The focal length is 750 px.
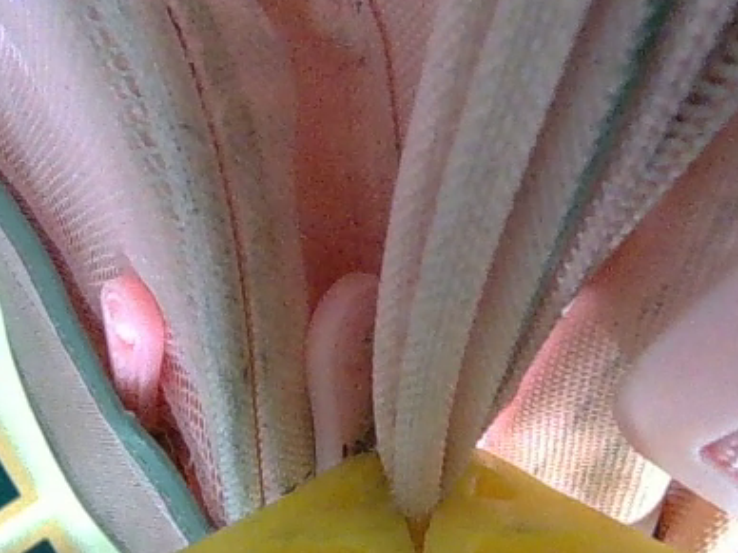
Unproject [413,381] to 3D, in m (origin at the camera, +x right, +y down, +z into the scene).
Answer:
(0.005, 0.011, 0.081)

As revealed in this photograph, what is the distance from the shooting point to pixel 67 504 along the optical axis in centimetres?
68.8

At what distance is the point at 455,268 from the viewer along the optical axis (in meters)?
0.078

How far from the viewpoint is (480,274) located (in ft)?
0.256

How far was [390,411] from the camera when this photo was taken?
0.084m

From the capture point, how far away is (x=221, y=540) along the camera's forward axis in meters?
0.073

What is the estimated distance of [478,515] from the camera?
75 millimetres

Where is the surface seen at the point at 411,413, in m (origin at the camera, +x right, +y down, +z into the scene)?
(0.005, 0.015, 0.082)

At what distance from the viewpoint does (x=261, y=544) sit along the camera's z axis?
72 millimetres

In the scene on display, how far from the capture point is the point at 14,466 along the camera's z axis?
2.210ft

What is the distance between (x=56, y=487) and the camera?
2.247 ft
